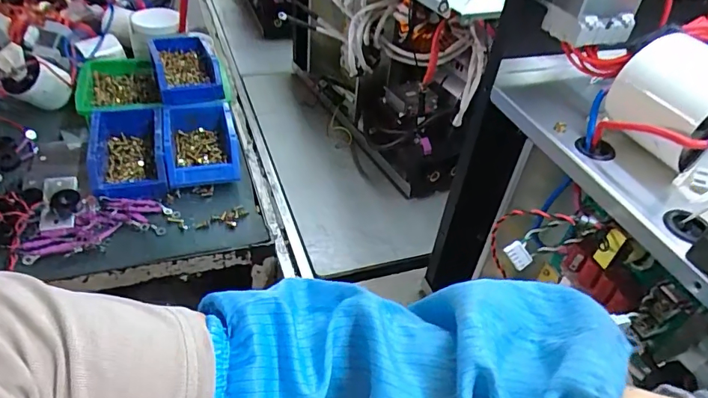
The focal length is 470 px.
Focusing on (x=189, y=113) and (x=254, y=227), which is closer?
(x=254, y=227)

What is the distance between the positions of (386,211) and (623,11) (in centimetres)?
49.3

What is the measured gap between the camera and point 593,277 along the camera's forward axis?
0.378 m

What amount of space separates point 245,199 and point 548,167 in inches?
17.77

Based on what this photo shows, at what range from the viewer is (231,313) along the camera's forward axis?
0.246 m

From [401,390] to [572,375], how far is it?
77 millimetres

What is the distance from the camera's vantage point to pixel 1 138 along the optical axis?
2.462 feet

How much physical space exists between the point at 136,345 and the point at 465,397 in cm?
15.2

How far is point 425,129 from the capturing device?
791 mm

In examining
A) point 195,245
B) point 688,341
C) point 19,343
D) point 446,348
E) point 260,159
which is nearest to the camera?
point 19,343

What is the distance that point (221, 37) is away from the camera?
3.950 ft

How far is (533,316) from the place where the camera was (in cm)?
26.0

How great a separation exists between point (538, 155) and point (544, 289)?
0.793 feet

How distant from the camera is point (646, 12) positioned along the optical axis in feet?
1.258

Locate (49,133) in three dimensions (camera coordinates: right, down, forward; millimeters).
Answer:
(-515, -111, 792)

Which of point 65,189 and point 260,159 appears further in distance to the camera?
point 260,159

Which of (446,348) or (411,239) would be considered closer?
(446,348)

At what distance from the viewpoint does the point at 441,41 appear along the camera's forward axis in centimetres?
76.3

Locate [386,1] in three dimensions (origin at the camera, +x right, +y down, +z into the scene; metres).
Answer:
(0.055, -0.331, 0.785)

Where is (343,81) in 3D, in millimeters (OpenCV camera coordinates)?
(-22, -260, 1039)

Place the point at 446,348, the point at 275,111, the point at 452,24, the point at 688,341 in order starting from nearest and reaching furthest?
the point at 446,348 < the point at 688,341 < the point at 452,24 < the point at 275,111

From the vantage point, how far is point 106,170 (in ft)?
2.343

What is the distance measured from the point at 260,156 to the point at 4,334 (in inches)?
27.26
